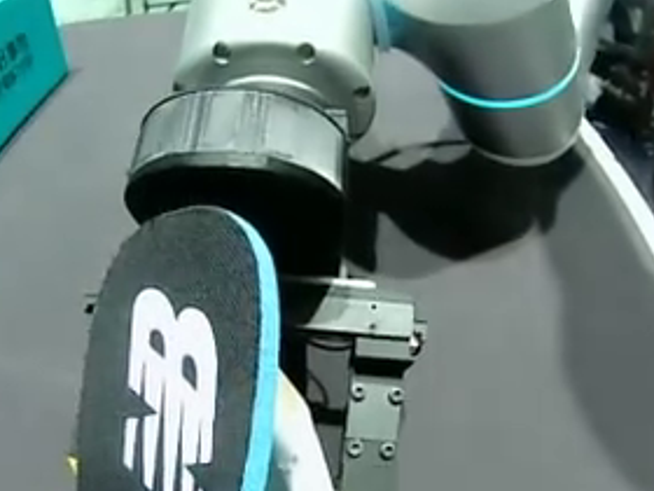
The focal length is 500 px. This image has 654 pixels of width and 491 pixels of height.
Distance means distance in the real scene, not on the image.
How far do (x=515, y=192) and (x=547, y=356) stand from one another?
16.7cm

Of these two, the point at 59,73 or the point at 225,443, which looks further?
the point at 59,73

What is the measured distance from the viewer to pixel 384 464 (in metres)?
0.163

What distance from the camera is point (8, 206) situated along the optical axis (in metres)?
0.344

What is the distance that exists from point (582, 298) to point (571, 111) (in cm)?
12.8

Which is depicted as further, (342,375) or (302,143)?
(342,375)

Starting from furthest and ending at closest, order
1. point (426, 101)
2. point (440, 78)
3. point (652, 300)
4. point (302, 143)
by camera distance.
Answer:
point (426, 101) → point (652, 300) → point (440, 78) → point (302, 143)

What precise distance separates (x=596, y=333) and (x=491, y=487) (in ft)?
0.470

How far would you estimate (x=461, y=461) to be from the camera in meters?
0.223

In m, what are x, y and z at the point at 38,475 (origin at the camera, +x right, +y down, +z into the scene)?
(-0.139, 0.109, 0.192)

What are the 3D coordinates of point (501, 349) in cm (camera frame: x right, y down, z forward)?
(10.5, 5.6, 27.7)

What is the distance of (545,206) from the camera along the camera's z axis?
392 millimetres

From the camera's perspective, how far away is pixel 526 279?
323 millimetres

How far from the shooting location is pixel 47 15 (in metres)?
0.467

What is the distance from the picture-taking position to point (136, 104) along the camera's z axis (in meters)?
0.471

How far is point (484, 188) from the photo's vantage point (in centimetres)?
39.8

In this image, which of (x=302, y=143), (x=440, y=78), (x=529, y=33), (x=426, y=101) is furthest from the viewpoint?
(x=426, y=101)

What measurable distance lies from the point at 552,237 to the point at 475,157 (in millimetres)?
107

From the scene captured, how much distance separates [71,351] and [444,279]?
0.763ft

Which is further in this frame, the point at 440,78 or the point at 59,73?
the point at 59,73

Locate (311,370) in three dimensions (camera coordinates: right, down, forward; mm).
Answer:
(-7, 65, 255)

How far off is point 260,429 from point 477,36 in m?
0.216

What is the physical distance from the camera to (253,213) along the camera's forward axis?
0.469ft
